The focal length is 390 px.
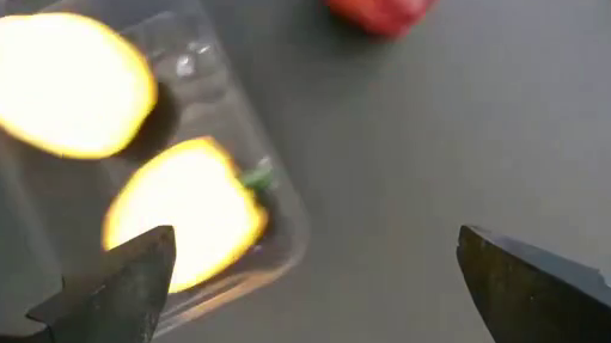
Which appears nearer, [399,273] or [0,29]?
[0,29]

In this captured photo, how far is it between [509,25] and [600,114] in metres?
0.092

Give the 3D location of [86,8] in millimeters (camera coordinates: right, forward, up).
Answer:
(-159, 277, 118)

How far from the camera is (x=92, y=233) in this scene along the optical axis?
0.263 metres

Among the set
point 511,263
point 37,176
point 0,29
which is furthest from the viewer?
point 37,176

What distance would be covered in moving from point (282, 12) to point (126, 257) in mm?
248

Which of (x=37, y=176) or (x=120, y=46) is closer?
(x=120, y=46)

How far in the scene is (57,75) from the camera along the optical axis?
0.198 m

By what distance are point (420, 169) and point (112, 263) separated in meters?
0.238

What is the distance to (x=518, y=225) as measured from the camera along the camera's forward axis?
28.1 cm

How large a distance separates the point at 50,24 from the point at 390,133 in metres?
0.218

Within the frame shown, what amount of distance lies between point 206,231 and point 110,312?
122mm

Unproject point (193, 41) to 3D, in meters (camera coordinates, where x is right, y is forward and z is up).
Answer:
(-0.081, 0.280, 0.094)

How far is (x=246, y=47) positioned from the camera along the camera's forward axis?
284 mm

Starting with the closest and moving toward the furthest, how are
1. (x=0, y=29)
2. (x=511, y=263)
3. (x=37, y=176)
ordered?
(x=511, y=263) → (x=0, y=29) → (x=37, y=176)

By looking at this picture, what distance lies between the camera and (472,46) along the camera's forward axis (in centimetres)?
29.2

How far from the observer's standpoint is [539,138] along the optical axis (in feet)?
0.942

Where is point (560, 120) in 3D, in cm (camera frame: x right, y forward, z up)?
(18.5, 28.9, 3.7)

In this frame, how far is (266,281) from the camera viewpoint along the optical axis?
0.269 m

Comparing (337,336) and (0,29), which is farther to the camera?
(337,336)

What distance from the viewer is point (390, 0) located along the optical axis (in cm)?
23.3

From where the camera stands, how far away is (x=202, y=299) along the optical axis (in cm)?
26.3

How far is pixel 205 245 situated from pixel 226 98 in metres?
0.125
